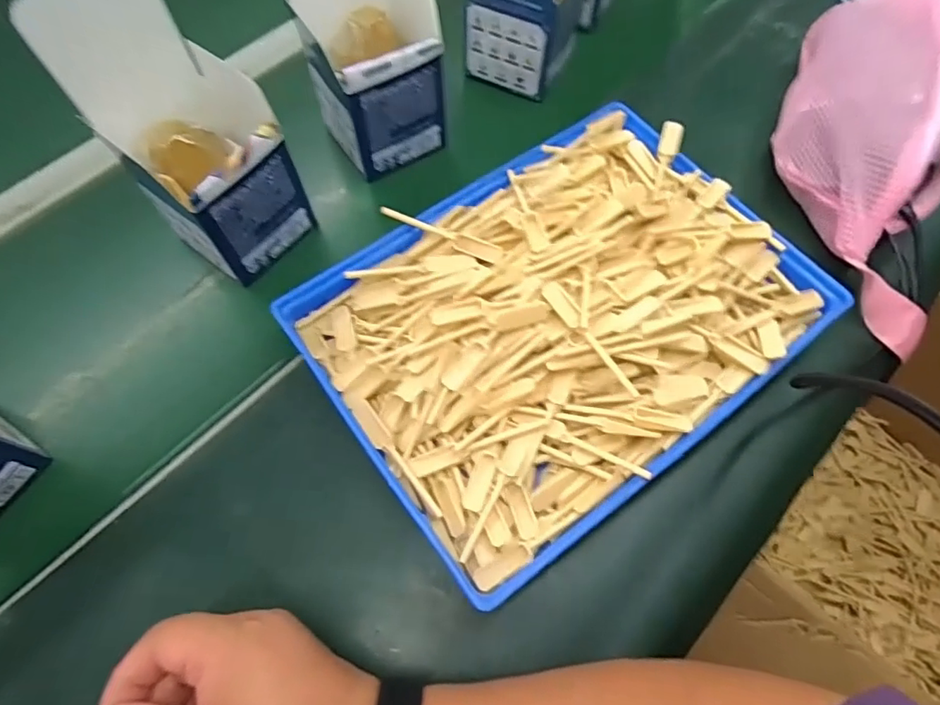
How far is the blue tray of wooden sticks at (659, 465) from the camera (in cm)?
37.6
